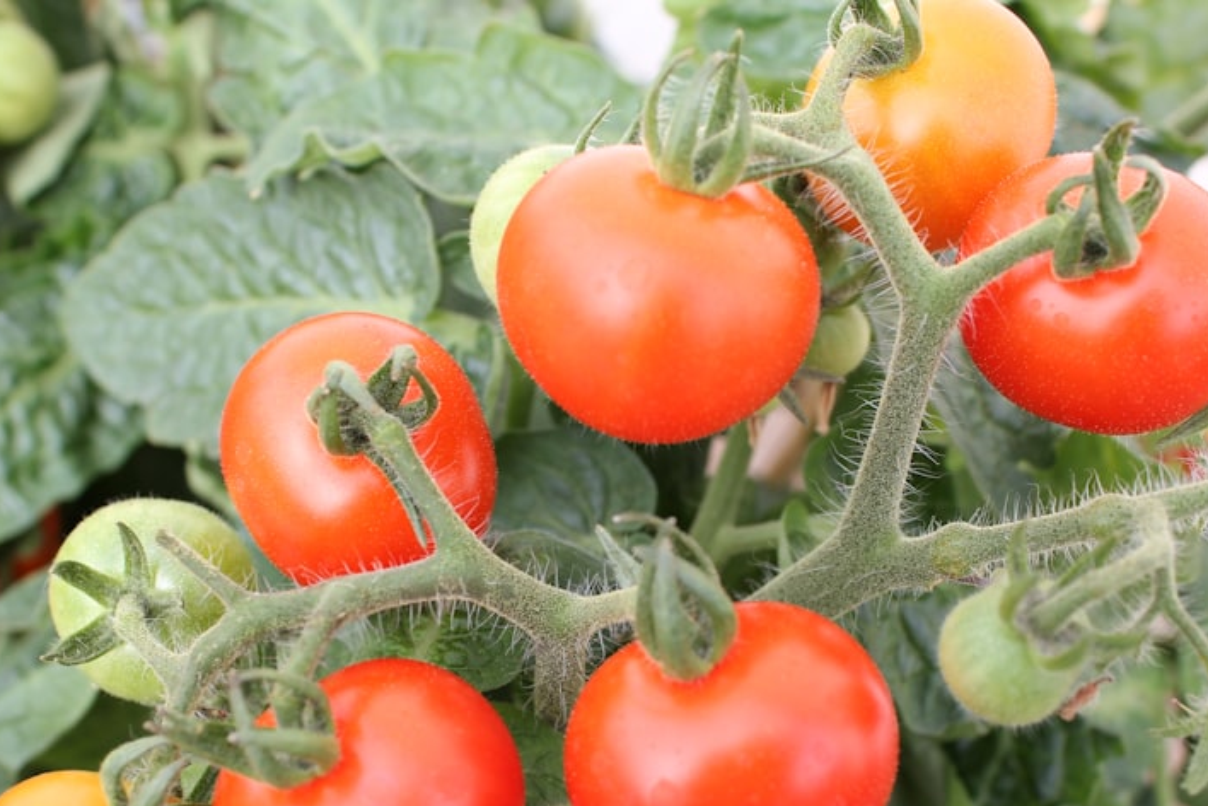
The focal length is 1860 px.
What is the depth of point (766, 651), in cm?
15.5
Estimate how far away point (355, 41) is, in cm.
29.4
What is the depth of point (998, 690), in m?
0.15
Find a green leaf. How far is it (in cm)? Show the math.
Pixel: (449, 110)
Edges: (251, 161), (627, 82)
Apparent size = √((627 − 251)² + (161 − 82)²) = 384 px
True size ≈ 5.3 cm
Depth = focal length × true size ÷ apparent size = 1860 × 5.3 ÷ 384 = 25.7 cm
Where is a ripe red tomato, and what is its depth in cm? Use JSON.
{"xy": [734, 762], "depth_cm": 15.2}
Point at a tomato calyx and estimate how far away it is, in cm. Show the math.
Pixel: (681, 603)
Edges: (661, 519), (698, 677)
Apparent size = √((698 − 661)² + (677 − 519)²) = 162 px
True size ≈ 1.3 cm
Depth = focal length × true size ÷ apparent size = 1860 × 1.3 ÷ 162 = 14.9 cm
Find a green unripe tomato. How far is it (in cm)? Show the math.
Pixel: (164, 578)
Edges: (84, 671), (203, 508)
Apparent size = √((203 − 84)² + (671 − 508)²) = 202 px
True size ≈ 2.0 cm
Depth = focal length × true size ÷ apparent size = 1860 × 2.0 ÷ 202 = 18.4 cm
